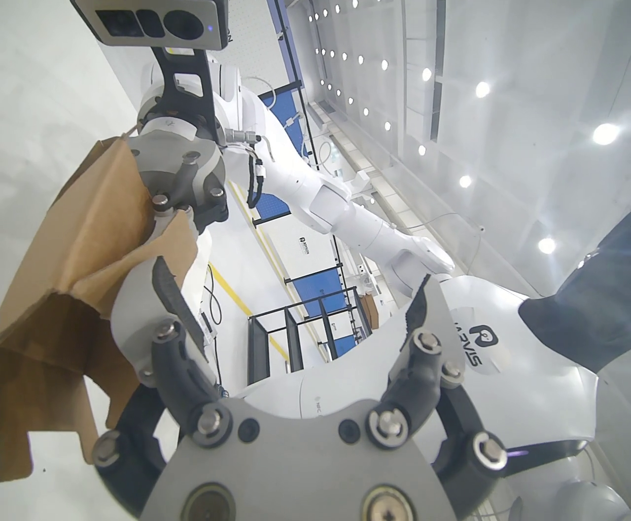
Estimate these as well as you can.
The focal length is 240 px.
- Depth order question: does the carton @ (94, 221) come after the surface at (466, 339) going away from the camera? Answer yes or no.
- no
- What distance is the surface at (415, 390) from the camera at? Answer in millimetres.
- It's about 65 millimetres away.
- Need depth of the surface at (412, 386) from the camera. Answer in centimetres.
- I'd estimate 6.7 centimetres.
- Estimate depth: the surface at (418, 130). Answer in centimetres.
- Its depth is about 456.5 centimetres.
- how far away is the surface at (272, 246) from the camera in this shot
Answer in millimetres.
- The depth is 3904 millimetres.
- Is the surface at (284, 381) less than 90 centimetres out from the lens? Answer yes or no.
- yes
